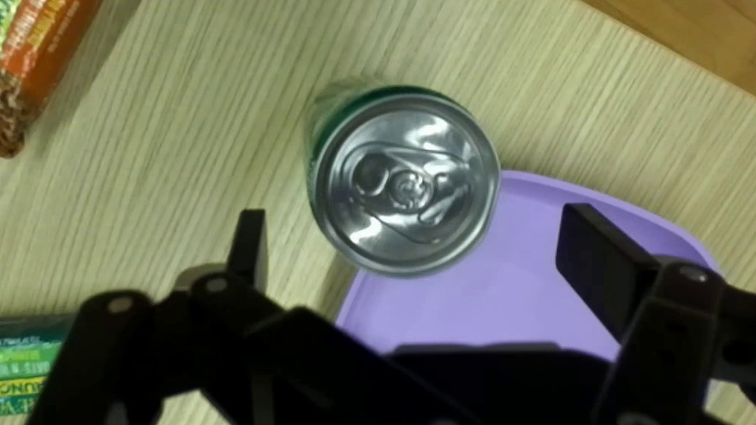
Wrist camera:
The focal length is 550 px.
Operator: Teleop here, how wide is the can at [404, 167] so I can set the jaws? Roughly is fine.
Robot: about 5 centimeters
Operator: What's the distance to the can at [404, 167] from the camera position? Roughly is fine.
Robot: about 15 centimeters
